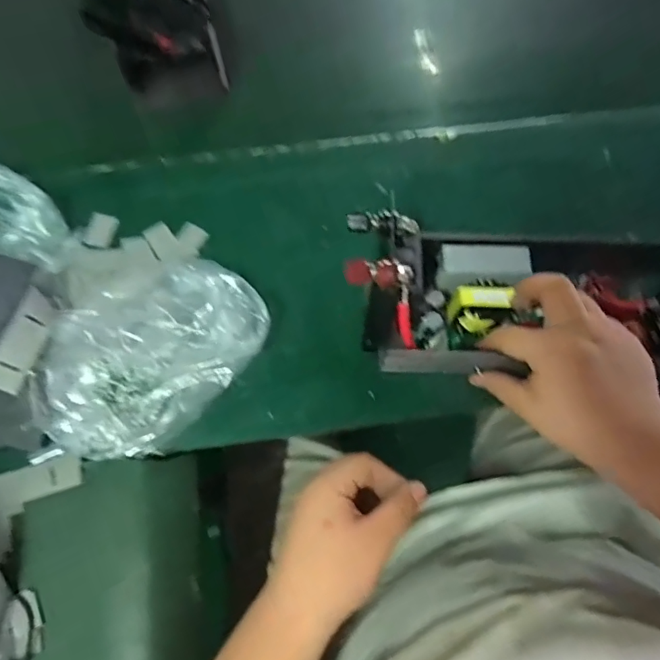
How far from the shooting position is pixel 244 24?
131.4 centimetres

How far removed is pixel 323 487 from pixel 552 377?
175 mm

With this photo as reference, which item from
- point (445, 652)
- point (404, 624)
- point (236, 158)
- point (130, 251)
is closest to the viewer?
point (445, 652)

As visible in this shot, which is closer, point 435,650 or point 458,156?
point 435,650

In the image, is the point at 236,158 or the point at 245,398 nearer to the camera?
the point at 245,398

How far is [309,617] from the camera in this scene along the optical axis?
313mm

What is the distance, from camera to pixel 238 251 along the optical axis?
1.570ft

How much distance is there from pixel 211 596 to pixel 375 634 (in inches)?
5.27

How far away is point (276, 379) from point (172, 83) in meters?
0.36

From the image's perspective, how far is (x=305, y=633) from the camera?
31.0 centimetres

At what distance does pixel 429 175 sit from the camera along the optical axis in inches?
20.63

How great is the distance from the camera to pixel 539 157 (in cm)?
51.9

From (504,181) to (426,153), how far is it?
0.09 metres

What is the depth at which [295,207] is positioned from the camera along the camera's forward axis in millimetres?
495

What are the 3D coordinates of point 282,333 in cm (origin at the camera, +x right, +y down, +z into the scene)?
(-4.2, 0.3, 44.2)

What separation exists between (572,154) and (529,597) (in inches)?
16.45

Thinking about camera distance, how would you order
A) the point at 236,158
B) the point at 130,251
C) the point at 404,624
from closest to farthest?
the point at 404,624 → the point at 130,251 → the point at 236,158

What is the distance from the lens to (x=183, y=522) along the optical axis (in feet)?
1.31

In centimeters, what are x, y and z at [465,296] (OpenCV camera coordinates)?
(10.6, -2.6, 39.3)

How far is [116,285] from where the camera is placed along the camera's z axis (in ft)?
1.47

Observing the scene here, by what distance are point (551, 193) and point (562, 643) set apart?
0.41m

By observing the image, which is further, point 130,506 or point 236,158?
point 236,158

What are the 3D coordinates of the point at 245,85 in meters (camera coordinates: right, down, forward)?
(-0.138, -0.399, 0.823)
